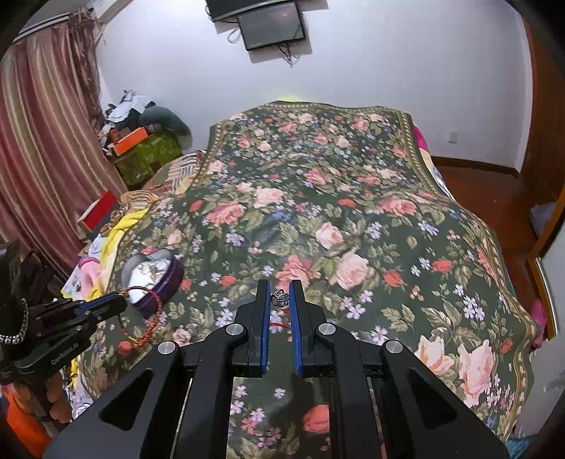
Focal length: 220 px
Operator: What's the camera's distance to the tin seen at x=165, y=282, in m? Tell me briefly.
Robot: From where the picture was taken, the tin seen at x=165, y=282 is about 0.261 m away.
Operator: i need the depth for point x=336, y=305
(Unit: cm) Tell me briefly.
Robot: In camera coordinates, point x=336, y=305 has a depth of 18.9 cm.
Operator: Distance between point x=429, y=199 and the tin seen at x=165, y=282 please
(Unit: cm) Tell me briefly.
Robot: The actual distance between point x=429, y=199 and the tin seen at x=165, y=282 is close to 42.0 cm.
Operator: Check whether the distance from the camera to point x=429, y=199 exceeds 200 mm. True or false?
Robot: True.
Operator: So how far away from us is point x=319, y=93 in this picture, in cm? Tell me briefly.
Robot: In this image, the depth of point x=319, y=93 is roughly 121.8 cm.
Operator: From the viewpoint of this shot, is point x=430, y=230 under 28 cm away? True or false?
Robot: True.
